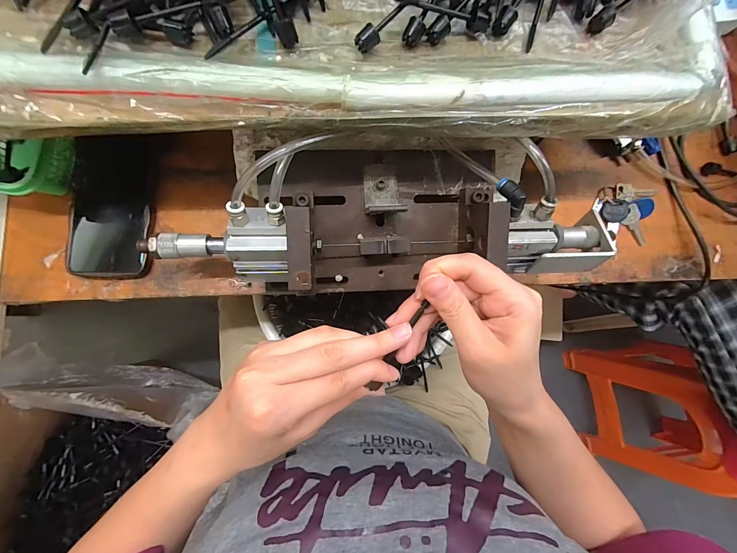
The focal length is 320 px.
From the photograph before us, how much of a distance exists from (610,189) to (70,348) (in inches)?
56.80

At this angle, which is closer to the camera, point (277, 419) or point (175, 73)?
point (277, 419)

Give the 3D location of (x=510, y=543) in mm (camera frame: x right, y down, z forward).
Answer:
(85, 160, 192)

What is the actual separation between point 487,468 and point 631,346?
131.4 cm

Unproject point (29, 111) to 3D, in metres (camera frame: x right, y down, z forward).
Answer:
(-0.243, -0.119, 0.230)

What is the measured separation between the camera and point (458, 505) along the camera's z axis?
0.684 feet

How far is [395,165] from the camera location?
0.33 meters

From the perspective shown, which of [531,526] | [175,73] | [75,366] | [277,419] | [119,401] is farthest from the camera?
[75,366]

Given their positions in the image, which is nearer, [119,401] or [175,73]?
[175,73]

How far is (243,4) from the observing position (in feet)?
0.84

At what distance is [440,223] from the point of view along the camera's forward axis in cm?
34.6

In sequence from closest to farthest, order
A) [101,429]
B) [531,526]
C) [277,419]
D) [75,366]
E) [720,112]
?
[277,419]
[531,526]
[720,112]
[75,366]
[101,429]

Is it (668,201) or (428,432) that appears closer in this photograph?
(428,432)

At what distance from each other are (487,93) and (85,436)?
100.2 cm

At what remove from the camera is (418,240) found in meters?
0.34

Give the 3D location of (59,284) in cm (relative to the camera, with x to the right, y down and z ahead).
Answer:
(-32.5, 0.9, 33.7)

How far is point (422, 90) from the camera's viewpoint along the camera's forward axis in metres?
0.24

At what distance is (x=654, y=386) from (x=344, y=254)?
978 millimetres

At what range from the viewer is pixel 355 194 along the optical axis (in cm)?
33.4

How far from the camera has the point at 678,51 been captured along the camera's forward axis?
0.28 meters

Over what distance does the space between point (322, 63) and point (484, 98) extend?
0.13 m

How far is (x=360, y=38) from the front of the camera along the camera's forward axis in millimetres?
245

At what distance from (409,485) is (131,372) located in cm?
67.8
